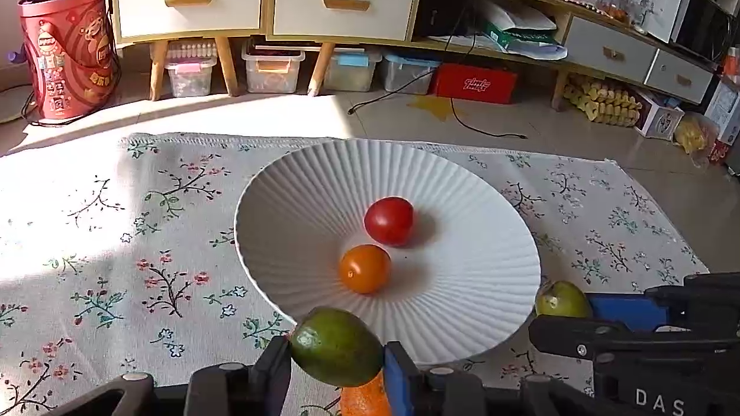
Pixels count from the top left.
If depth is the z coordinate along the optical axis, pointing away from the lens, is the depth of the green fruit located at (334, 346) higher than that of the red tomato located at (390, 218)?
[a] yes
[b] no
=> b
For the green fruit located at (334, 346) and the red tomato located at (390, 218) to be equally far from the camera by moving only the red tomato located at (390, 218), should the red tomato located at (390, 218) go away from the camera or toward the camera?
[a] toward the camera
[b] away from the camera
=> a
